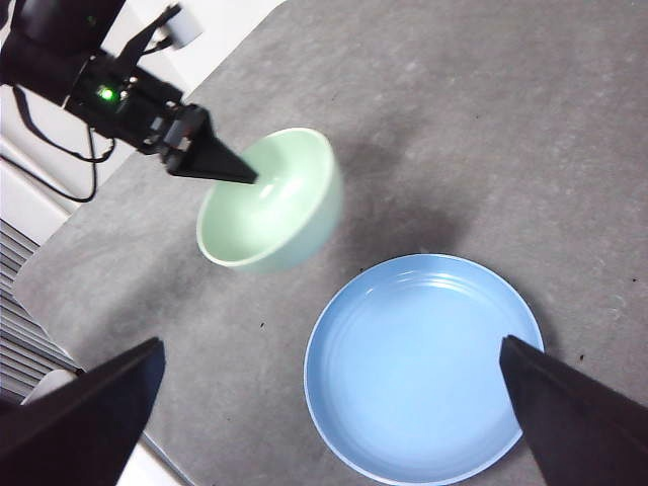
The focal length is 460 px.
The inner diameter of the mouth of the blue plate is 18.6 cm.
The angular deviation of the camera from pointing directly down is 43°.
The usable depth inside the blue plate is 1.9 cm.
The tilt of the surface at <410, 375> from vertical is 87°.
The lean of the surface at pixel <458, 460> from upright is 56°.
